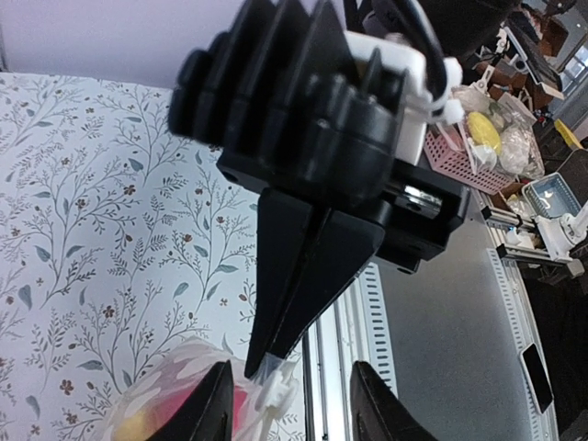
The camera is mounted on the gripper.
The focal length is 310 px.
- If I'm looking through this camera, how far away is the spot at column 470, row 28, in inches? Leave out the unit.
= 3.8
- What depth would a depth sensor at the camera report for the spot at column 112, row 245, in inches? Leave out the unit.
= 14.1
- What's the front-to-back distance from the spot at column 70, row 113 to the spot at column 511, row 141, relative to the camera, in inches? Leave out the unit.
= 7.0
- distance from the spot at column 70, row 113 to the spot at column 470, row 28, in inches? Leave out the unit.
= 23.4
